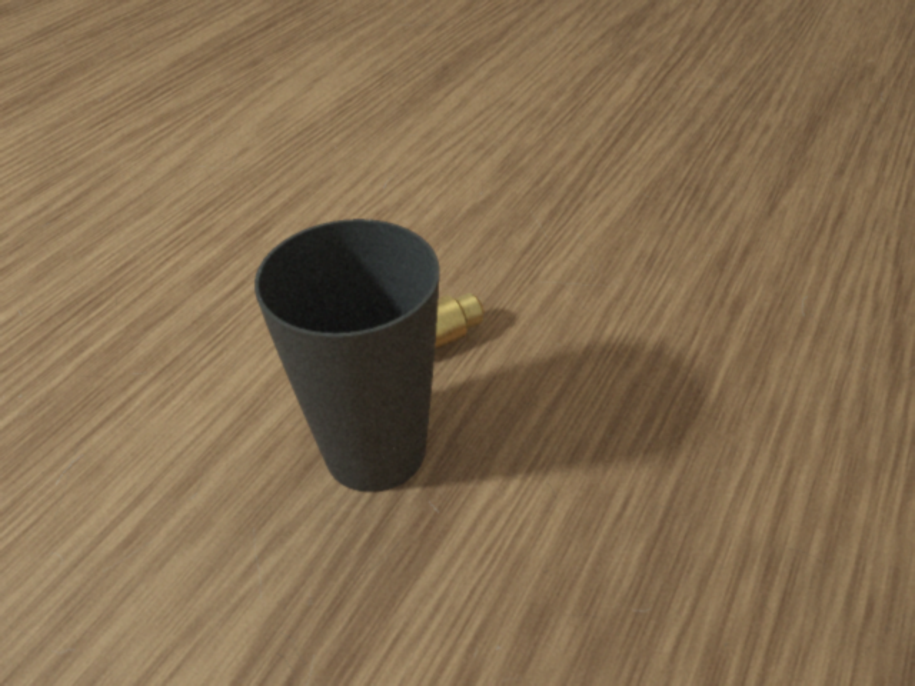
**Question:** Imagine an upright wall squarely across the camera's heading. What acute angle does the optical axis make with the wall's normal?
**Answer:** 44 degrees

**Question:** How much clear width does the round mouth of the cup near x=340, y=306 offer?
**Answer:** 0.063 m

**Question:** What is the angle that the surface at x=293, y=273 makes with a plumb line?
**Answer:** 5 degrees

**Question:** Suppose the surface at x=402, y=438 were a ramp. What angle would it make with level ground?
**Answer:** 84 degrees

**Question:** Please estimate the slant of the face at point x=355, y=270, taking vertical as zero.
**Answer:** 5 degrees

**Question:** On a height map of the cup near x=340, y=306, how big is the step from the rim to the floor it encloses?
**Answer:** 0.098 m

